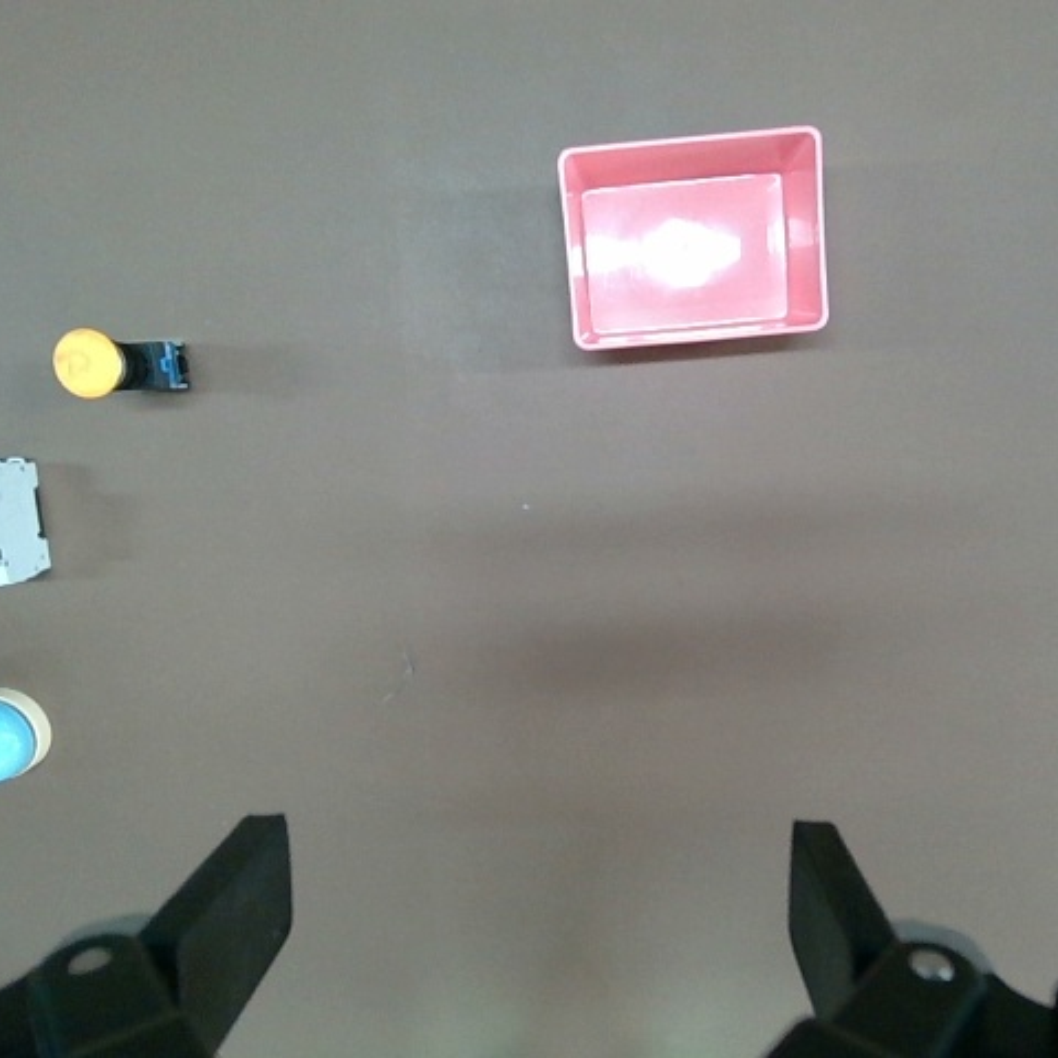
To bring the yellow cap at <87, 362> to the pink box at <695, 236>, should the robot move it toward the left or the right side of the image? right
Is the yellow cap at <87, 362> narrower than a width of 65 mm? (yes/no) Yes
